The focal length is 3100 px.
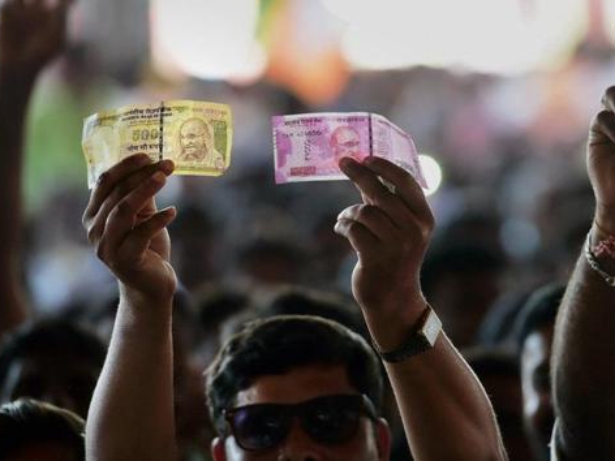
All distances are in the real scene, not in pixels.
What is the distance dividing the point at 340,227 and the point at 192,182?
2274 cm

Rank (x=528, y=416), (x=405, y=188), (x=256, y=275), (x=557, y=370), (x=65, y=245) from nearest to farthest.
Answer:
(x=405, y=188) < (x=557, y=370) < (x=528, y=416) < (x=256, y=275) < (x=65, y=245)

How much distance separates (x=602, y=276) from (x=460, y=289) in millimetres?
6088

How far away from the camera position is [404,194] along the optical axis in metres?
5.47

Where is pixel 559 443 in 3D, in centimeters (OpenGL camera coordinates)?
(53, -45, -655)

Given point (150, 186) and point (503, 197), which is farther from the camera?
point (503, 197)

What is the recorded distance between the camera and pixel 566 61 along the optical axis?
3611 cm

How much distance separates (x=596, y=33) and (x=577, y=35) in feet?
0.73

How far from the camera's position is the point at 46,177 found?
28.3m

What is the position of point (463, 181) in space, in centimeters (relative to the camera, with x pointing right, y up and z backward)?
(147, 46, -2934)

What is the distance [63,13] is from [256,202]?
51.4ft

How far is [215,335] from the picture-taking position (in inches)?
475

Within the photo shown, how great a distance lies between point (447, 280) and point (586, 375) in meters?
6.00

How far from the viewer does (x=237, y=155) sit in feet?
100

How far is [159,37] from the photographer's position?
120 feet

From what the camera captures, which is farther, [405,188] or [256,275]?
[256,275]

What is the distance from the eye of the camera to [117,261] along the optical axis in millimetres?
5647

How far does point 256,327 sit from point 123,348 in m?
1.16

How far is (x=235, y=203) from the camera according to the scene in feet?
84.0

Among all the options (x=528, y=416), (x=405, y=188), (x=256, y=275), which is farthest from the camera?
(x=256, y=275)

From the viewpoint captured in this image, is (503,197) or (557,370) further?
(503,197)

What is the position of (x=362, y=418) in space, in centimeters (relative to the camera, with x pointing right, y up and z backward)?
(11, -39, -643)

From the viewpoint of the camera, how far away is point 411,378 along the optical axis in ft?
18.4
